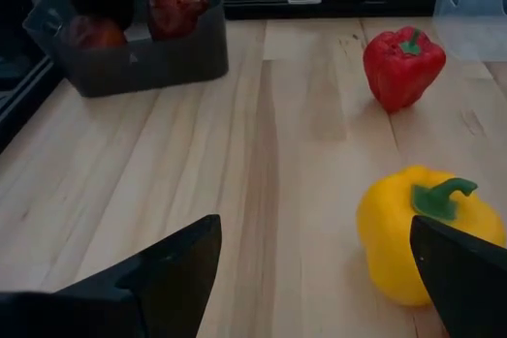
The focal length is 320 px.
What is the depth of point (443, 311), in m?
0.089
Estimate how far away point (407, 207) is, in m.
0.167
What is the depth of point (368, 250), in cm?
18.6
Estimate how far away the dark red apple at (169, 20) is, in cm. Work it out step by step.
Real size ≈ 5.0 cm
Edge pixels: (148, 20), (197, 20)
Apparent size = 197 - 148 = 49 px
Depth = focal length * real size / apparent size = 320 * 5.0 / 49 = 32.7 cm
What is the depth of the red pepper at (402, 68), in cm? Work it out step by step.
Real size ≈ 6.8 cm
Edge pixels: (373, 39), (424, 90)
Apparent size = sqrt((424 - 373)^2 + (90 - 39)^2) = 72 px
Depth = focal length * real size / apparent size = 320 * 6.8 / 72 = 30.2 cm
